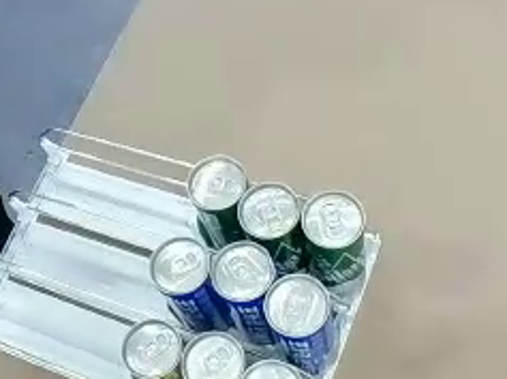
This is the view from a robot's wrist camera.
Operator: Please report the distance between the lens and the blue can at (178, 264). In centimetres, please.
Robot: 62.2
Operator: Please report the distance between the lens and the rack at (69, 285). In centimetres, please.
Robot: 79.0
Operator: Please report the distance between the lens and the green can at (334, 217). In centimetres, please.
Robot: 61.1
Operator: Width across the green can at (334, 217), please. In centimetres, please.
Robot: 4.7
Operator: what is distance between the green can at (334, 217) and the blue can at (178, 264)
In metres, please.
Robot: 0.132
